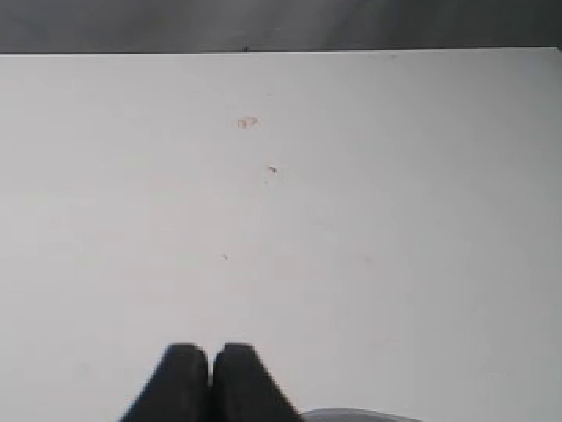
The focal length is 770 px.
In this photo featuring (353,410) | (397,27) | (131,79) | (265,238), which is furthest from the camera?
(397,27)

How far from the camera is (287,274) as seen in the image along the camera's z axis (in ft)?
1.38

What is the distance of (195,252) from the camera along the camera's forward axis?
43.2 centimetres

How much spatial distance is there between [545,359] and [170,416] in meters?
0.33

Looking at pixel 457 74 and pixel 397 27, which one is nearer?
pixel 457 74

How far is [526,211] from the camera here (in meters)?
0.48

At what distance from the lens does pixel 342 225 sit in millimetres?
462

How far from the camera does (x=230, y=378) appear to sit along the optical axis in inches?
4.03

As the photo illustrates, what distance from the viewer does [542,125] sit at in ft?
1.89

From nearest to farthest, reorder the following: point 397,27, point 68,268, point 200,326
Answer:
point 200,326 < point 68,268 < point 397,27

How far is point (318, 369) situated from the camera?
36.6cm

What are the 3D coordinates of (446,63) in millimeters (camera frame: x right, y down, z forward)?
(134, -121, 661)

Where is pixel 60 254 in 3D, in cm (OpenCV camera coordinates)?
(-12.3, 2.4, 42.5)

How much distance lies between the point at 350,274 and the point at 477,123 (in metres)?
0.20

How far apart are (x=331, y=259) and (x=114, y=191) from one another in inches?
5.71

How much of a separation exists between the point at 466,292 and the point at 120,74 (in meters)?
0.34

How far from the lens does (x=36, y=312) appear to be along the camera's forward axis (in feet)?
1.26

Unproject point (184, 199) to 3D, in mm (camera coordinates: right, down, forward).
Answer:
(-59, -7, 476)

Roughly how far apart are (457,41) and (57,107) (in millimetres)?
582

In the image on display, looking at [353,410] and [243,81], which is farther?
[243,81]

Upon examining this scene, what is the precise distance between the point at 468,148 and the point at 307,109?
119 millimetres

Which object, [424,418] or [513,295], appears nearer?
[424,418]

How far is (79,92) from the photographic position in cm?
59.1
